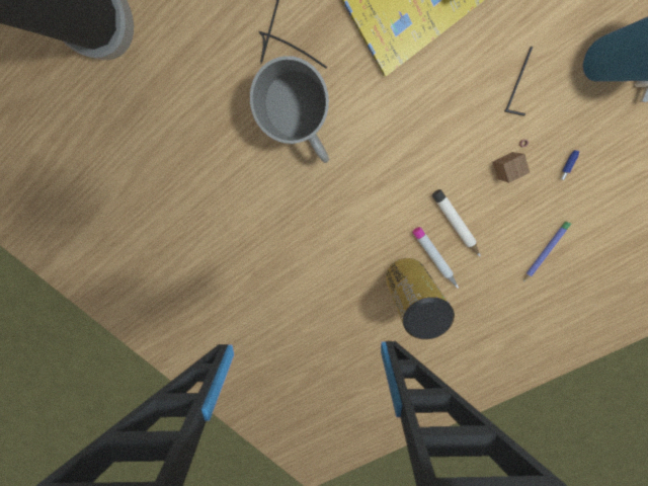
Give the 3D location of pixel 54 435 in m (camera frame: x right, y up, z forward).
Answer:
(-1.829, -1.307, 1.982)

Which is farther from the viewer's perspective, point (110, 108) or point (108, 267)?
point (108, 267)

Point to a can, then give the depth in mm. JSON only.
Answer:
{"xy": [418, 300], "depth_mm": 366}

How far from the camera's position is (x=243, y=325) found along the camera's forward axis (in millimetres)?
524

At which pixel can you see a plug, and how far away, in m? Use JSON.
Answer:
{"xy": [569, 163], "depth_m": 0.409}

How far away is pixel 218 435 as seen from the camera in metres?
1.986

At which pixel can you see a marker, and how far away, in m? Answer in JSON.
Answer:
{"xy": [455, 220], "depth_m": 0.433}

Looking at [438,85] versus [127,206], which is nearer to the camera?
[438,85]

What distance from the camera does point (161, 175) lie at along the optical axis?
1.384ft

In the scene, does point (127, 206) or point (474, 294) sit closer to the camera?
point (127, 206)

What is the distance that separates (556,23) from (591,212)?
26.8cm

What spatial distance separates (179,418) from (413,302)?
216.8cm

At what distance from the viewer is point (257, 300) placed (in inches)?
19.81

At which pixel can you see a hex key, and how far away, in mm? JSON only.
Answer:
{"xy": [516, 84], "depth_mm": 375}

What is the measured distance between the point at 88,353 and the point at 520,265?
2.186 meters

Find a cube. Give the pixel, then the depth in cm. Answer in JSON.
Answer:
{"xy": [510, 166], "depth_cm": 39.1}

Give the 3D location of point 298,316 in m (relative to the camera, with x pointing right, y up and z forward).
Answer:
(-0.046, -0.130, 0.516)

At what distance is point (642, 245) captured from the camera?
1.528ft

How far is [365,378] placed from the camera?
1.879 ft

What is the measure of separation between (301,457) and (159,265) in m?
0.533

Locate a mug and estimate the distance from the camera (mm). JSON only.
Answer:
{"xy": [291, 101], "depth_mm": 382}

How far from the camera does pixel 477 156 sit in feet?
1.354

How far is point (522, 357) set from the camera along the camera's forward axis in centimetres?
55.4
